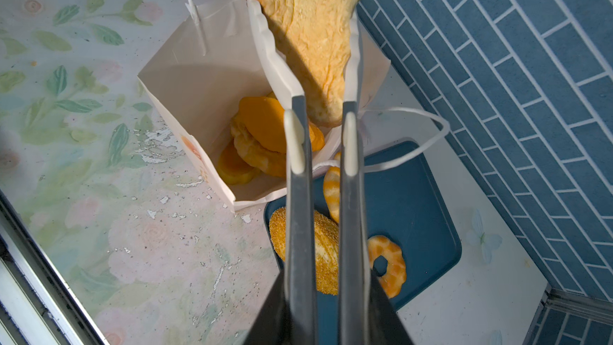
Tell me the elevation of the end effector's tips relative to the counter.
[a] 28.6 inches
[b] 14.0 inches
b

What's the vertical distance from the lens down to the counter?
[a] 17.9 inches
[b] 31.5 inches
a

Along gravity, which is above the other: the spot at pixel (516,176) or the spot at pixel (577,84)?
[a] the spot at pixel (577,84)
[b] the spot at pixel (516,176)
a

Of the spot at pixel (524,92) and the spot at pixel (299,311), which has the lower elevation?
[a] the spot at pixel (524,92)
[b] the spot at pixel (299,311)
a

